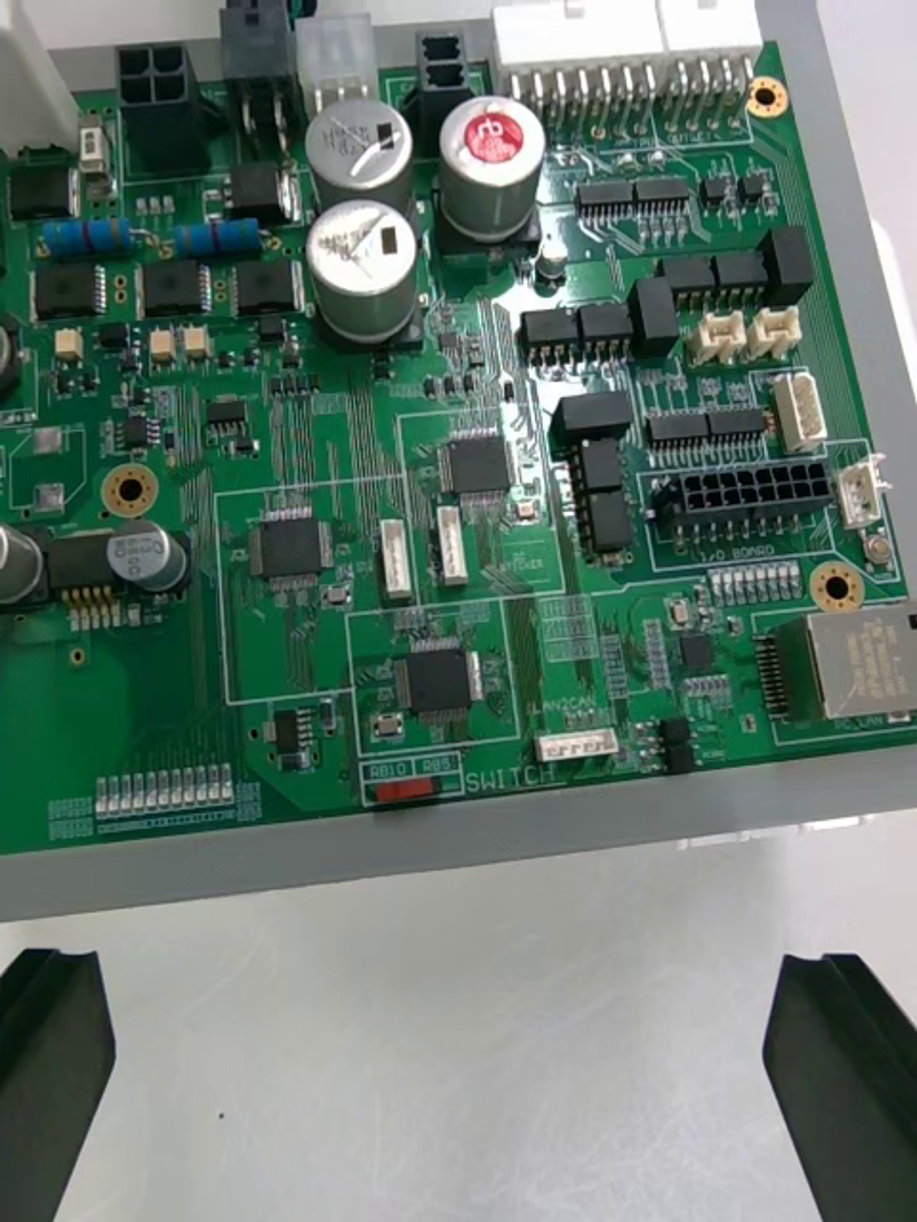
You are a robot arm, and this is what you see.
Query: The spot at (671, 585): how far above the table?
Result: ~6.3in
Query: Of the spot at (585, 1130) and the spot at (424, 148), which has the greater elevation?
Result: the spot at (424, 148)
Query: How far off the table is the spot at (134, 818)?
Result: ~6.2in
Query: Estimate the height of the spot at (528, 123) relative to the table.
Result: ~6.9in
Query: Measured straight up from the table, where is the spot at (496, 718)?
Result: ~6.2in
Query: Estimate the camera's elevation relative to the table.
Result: ~11.1in
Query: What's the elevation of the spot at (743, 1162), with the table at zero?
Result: ~0.0in
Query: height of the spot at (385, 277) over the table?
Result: ~6.9in
